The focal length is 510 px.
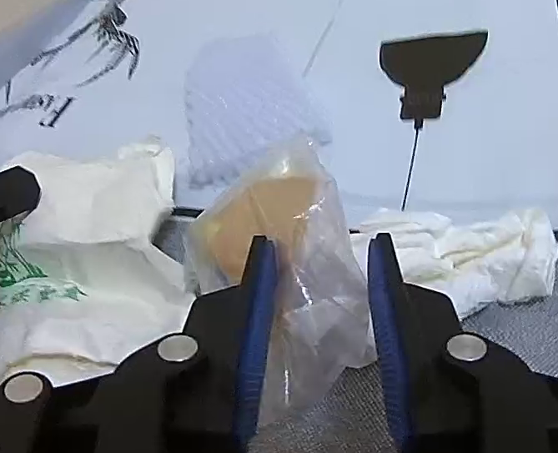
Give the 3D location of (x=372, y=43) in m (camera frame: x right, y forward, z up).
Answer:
(0.049, 0.256, 0.096)

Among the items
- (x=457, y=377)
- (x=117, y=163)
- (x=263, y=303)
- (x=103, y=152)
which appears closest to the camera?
(x=457, y=377)

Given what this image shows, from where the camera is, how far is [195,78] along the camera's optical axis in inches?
11.53

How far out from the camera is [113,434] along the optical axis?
0.067m

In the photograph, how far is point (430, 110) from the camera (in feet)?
0.692

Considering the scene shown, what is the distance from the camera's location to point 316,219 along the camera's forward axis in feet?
0.442

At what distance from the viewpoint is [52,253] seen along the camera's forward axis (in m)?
0.203

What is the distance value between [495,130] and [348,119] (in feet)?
0.220

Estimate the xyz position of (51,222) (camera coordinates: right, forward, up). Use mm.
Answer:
(-98, 207, -1)

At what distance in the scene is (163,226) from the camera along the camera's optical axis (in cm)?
22.1

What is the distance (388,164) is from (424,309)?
116 millimetres

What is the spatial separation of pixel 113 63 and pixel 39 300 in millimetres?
208

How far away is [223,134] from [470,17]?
0.472 ft

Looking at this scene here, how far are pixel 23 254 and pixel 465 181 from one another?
0.606ft

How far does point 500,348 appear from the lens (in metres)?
0.080

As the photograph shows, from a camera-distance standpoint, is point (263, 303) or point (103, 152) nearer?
point (263, 303)

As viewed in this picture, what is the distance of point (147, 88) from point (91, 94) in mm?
50

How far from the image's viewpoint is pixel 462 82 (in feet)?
0.703

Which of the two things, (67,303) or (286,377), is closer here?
(286,377)

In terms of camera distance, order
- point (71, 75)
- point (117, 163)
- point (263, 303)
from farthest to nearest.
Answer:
point (71, 75), point (117, 163), point (263, 303)

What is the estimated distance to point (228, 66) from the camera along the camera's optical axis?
0.945 ft

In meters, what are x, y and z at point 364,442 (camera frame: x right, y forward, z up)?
(0.023, 0.139, -0.064)

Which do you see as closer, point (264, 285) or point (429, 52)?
point (264, 285)
